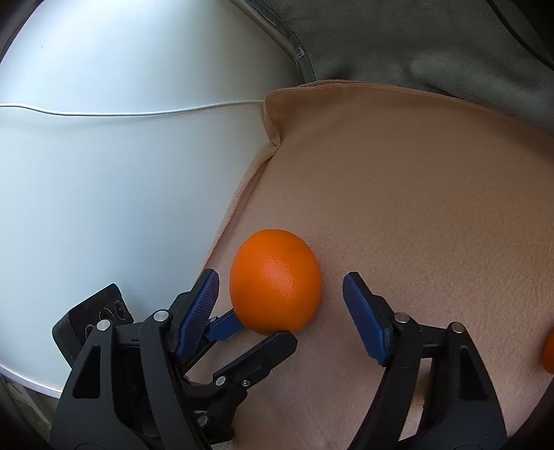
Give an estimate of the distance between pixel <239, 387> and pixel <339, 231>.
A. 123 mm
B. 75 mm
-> A
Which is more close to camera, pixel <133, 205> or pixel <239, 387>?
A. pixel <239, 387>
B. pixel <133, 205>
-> A
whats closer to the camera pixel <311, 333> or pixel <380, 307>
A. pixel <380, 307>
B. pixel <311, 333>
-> A
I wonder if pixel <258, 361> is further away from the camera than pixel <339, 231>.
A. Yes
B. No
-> B
